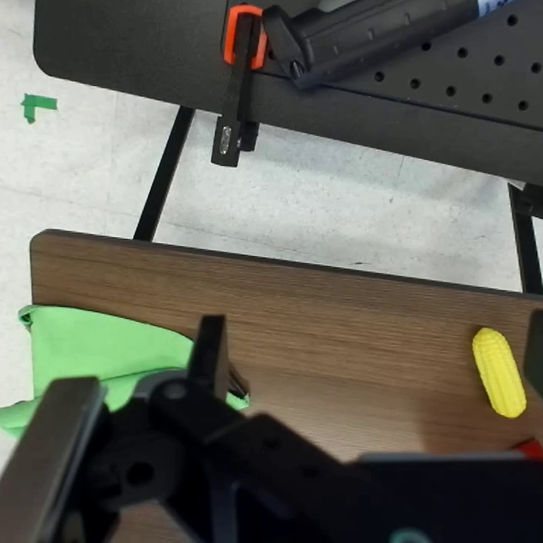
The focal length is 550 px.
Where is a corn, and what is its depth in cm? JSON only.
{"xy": [498, 372], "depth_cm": 50.1}
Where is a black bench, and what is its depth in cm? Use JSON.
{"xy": [452, 121], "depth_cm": 43.7}
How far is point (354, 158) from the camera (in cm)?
124.0
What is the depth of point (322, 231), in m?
1.319
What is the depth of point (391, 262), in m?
1.330
